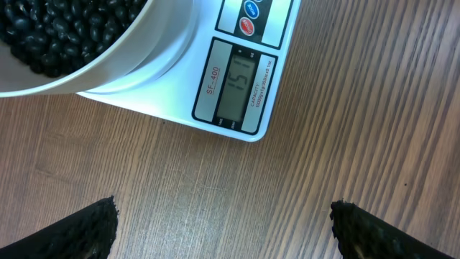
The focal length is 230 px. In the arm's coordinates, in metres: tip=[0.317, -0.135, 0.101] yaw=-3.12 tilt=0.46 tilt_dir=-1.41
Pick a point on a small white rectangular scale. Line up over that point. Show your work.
Small white rectangular scale: at (213, 93)
Going straight down, the gripper lands at: (237, 168)
Error right in the picture ~ -0.020 m
Error up in the picture ~ 0.062 m
Picture right, in the arm's axes = (cos(yaw), sin(yaw)) = (cos(-3.12), sin(-3.12)) = (-1.000, -0.022)
Picture up, in the arm's axes = (-sin(yaw), cos(yaw)) = (0.022, -1.000)
Move = error right * picture right + error up * picture up = -0.020 * (-1.000, -0.022) + 0.062 * (0.022, -1.000) = (0.021, -0.062) m
Goal = tip + move = (0.317, -0.135) + (0.021, -0.062) = (0.338, -0.197) m
Length of the move = sqrt(0.021**2 + (-0.062)**2) = 0.065 m
Lined up before the move (within 0.02 m)? 0.065 >= 0.02, so no
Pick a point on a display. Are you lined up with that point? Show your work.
Display: at (237, 86)
Going straight down, the gripper lands at: (237, 168)
Error right in the picture ~ -0.001 m
Error up in the picture ~ 0.068 m
Picture right, in the arm's axes = (cos(yaw), sin(yaw)) = (cos(-3.12), sin(-3.12)) = (-1.000, -0.022)
Picture up, in the arm's axes = (-sin(yaw), cos(yaw)) = (0.022, -1.000)
Move = error right * picture right + error up * picture up = -0.001 * (-1.000, -0.022) + 0.068 * (0.022, -1.000) = (0.002, -0.068) m
Goal = tip + move = (0.317, -0.135) + (0.002, -0.068) = (0.319, -0.203) m
Length of the move = sqrt(0.002**2 + (-0.068)**2) = 0.068 m
Lined up (within 0.02 m)? 0.068 >= 0.02, so no
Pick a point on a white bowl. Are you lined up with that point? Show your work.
White bowl: at (125, 47)
Going straight down, the gripper lands at: (237, 168)
Error right in the picture ~ -0.051 m
Error up in the picture ~ 0.072 m
Picture right, in the arm's axes = (cos(yaw), sin(yaw)) = (cos(-3.12), sin(-3.12)) = (-1.000, -0.022)
Picture up, in the arm's axes = (-sin(yaw), cos(yaw)) = (0.022, -1.000)
Move = error right * picture right + error up * picture up = -0.051 * (-1.000, -0.022) + 0.072 * (0.022, -1.000) = (0.053, -0.071) m
Goal = tip + move = (0.317, -0.135) + (0.053, -0.071) = (0.370, -0.206) m
Length of the move = sqrt(0.053**2 + (-0.071)**2) = 0.089 m
Lined up (within 0.02 m)? 0.089 >= 0.02, so no
